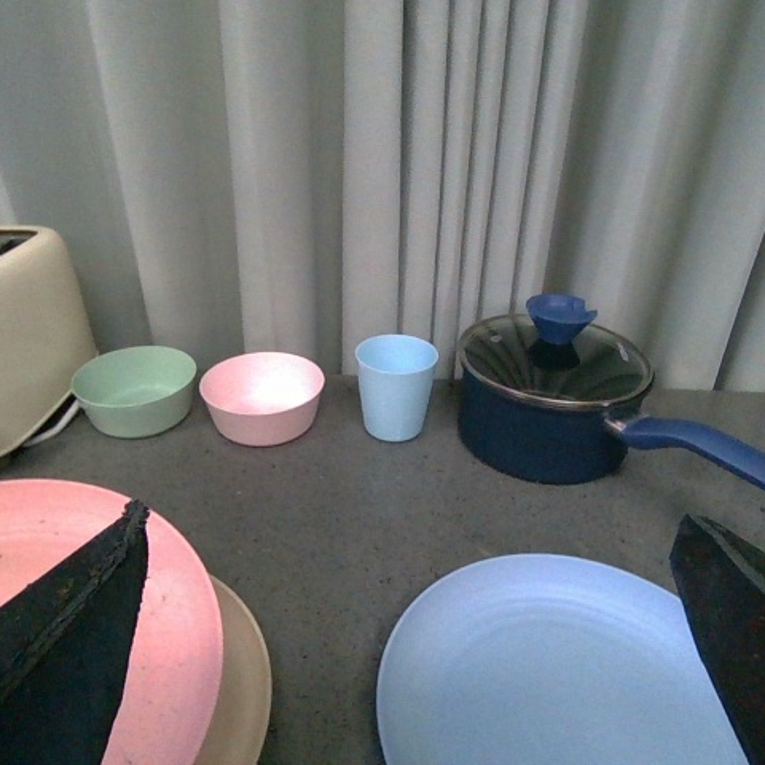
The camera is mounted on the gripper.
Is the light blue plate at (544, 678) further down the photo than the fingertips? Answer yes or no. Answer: yes
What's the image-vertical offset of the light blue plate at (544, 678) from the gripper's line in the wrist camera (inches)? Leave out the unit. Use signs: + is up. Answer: -10
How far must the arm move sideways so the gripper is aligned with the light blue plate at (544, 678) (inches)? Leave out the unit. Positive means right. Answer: 4
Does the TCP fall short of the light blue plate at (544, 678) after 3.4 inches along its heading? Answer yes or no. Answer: yes
